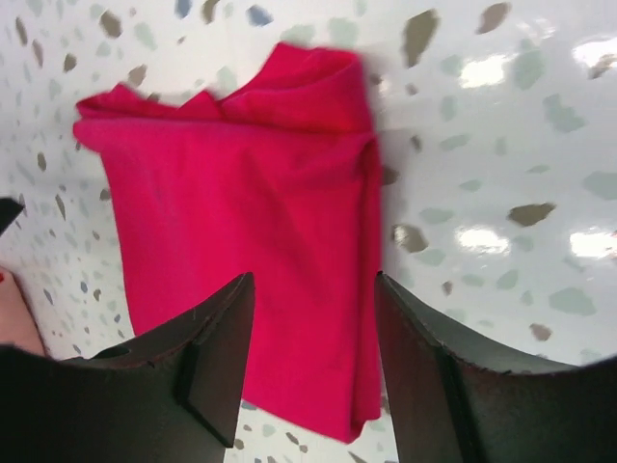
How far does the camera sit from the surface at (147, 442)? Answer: Approximately 61 mm.
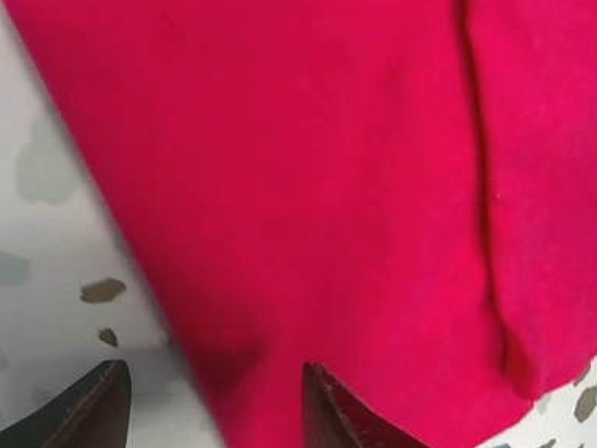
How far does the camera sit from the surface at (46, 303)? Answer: Approximately 131 mm.
